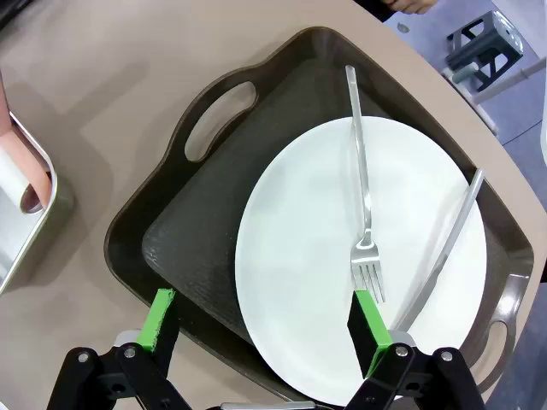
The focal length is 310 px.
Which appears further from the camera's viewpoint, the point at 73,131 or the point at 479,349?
the point at 479,349

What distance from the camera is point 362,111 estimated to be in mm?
282

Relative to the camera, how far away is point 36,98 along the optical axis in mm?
222

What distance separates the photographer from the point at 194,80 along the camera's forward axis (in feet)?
0.84

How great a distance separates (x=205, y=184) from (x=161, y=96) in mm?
91

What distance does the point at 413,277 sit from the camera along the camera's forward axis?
257 millimetres

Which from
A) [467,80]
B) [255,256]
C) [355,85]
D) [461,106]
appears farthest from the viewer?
[467,80]

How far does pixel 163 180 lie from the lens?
221 millimetres

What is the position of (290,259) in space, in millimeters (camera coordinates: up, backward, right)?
(-37, -235, 12)

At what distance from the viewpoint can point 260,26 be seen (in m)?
0.28

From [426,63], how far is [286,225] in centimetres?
26.5

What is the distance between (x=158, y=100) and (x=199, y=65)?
0.05 m

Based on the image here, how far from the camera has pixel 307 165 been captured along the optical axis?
9.56 inches

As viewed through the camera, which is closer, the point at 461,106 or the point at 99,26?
the point at 99,26

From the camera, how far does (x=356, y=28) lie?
0.30 meters

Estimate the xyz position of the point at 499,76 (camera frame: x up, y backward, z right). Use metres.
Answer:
(0.762, -1.304, 1.274)

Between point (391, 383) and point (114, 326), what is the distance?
0.726 ft

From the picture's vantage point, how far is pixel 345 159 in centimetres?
25.1

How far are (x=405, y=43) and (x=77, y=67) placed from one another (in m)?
0.36

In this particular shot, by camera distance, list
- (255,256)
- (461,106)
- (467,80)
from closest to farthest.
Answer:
(255,256) < (461,106) < (467,80)

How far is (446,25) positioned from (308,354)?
85.90 inches

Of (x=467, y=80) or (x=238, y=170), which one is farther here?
(x=467, y=80)

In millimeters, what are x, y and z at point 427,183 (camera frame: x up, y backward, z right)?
(26, -265, 143)
